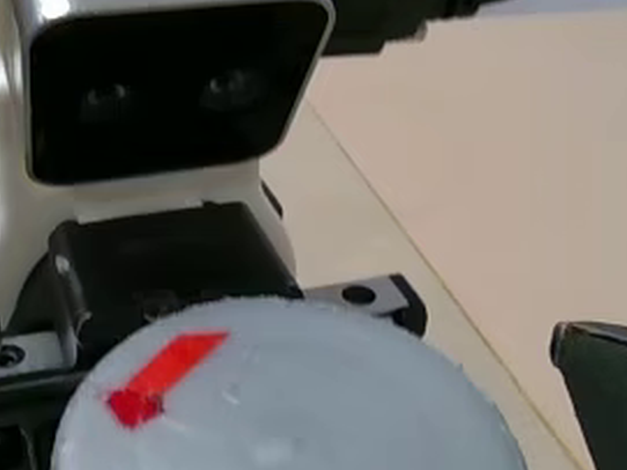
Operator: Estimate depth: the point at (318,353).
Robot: The point at (318,353) sits about 3.8 in away.
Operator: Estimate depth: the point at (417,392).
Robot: The point at (417,392) sits about 3.7 in away.
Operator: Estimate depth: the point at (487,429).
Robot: The point at (487,429) sits about 3.6 in away.
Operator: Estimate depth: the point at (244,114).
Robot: The point at (244,114) sits about 5.1 in away.
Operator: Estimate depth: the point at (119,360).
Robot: The point at (119,360) sits about 3.7 in away.
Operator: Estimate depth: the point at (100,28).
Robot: The point at (100,28) sits about 4.1 in away.
